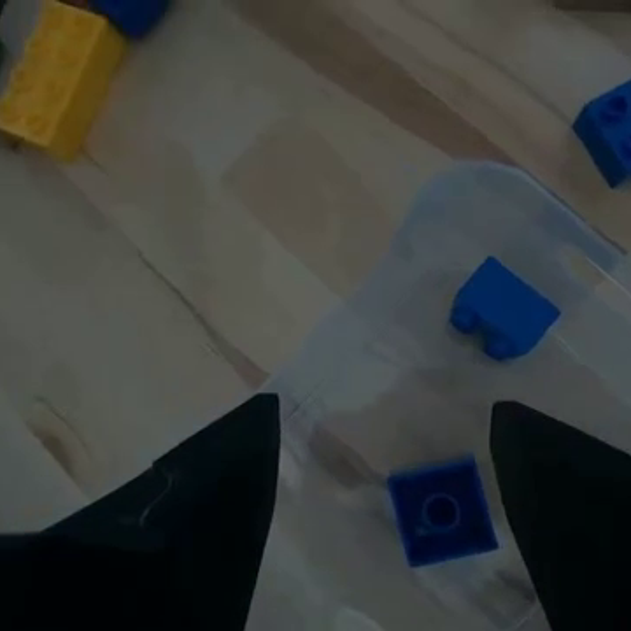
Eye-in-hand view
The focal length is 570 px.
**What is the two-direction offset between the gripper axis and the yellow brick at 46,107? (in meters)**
Shift 0.140 m left and 0.055 m up.

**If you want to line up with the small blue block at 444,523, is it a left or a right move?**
Right, I think.

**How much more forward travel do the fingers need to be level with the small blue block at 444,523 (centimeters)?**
Roughly 6.8 cm.

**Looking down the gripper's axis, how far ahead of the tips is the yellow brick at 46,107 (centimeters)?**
The yellow brick at 46,107: 17.2 cm.

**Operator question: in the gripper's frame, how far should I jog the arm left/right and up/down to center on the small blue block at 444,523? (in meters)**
Go 0.027 m right and 0.083 m down.

